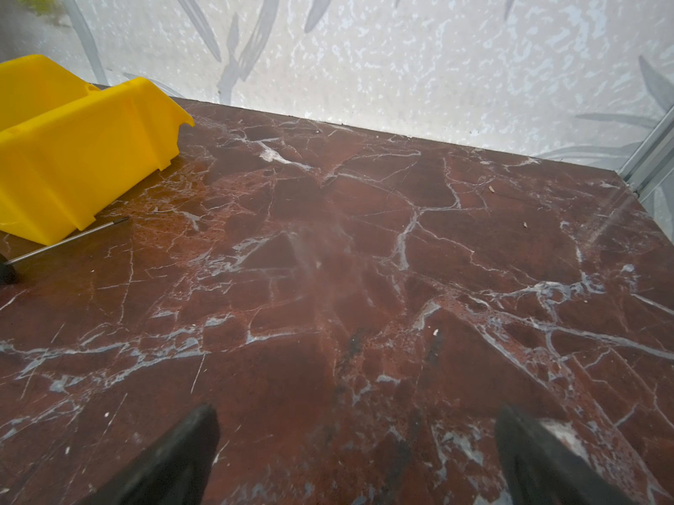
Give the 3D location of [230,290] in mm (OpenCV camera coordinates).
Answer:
(-78, 26, 216)

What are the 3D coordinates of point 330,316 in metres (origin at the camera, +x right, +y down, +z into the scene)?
(-0.004, 0.043, 0.204)

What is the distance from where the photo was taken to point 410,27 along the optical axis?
1.119 ft

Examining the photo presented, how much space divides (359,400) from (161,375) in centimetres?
11.9

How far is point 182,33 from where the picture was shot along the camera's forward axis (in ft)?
1.33

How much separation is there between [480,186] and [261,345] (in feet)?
0.92

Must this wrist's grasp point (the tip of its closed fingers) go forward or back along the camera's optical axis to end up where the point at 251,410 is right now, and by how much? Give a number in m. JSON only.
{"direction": "forward", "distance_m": 0.070}

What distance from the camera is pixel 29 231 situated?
8.91 inches

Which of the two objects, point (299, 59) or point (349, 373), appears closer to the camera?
point (349, 373)

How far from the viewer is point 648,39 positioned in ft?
0.97

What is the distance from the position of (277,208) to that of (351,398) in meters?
0.17

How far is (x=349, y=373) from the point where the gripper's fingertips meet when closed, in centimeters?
8.8

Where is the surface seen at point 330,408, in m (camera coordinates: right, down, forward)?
(-0.003, 0.085, 0.166)

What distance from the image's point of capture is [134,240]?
245 millimetres

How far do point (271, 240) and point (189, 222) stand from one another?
0.250 feet

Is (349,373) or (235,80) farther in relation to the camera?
(235,80)

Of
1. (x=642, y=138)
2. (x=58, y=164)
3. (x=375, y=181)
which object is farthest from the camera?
(x=642, y=138)

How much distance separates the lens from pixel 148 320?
0.653 feet

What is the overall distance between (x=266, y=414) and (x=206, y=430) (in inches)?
3.15

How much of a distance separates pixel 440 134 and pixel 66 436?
1.527 ft

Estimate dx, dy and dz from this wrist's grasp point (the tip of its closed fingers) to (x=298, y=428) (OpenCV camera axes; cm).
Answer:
(-2.6, 4.1, 6.5)

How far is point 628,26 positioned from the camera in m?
0.29

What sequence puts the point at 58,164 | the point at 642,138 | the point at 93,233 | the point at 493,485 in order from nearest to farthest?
the point at 493,485
the point at 58,164
the point at 93,233
the point at 642,138

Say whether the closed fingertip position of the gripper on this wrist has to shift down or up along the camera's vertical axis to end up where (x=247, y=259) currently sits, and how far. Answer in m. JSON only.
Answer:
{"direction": "up", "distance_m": 0.045}

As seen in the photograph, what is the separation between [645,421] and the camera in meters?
0.16

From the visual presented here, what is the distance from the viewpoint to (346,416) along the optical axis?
0.16m

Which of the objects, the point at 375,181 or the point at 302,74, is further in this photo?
the point at 302,74
